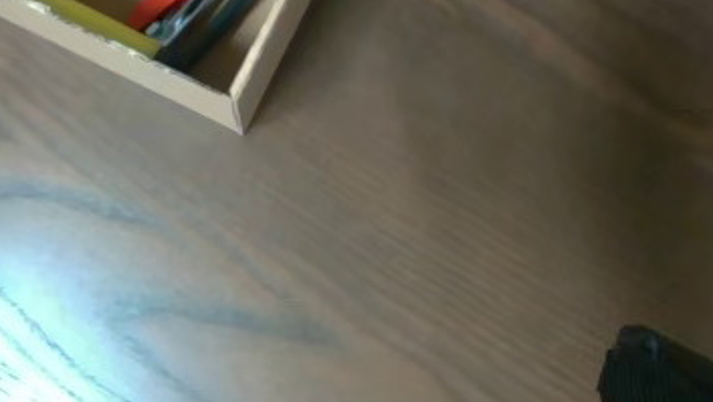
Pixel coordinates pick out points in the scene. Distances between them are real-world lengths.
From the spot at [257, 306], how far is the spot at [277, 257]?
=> Approx. 1.0 inches.
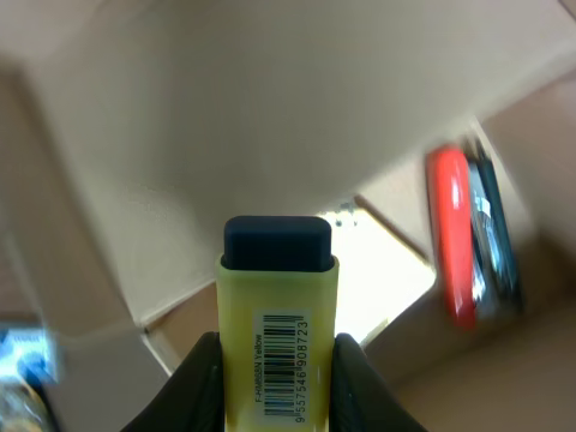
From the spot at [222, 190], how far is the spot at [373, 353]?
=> Approx. 5.5 inches.
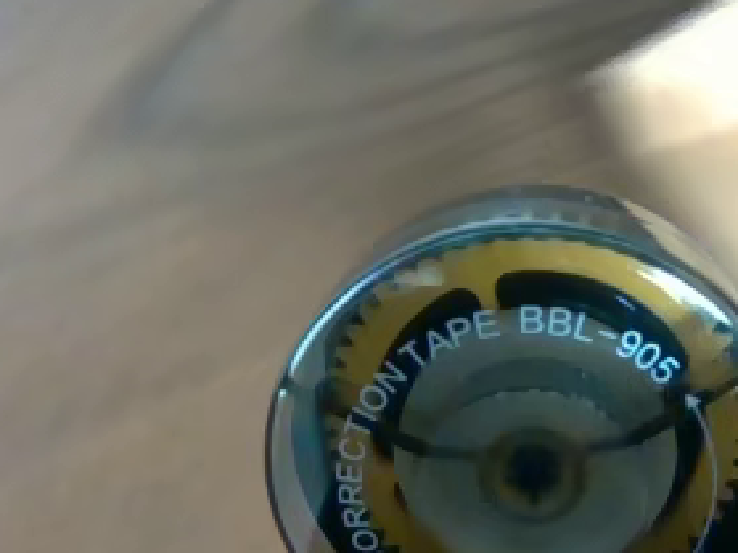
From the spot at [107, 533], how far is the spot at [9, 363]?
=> Approx. 3.1 inches.
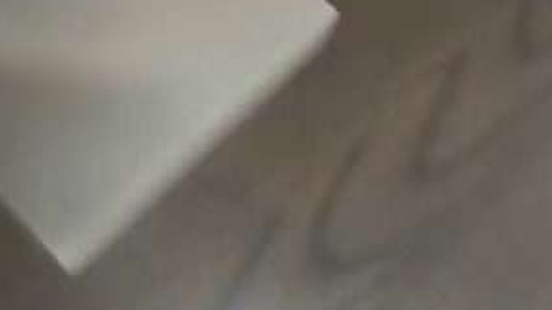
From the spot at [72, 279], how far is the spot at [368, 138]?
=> Approx. 8.6 inches.
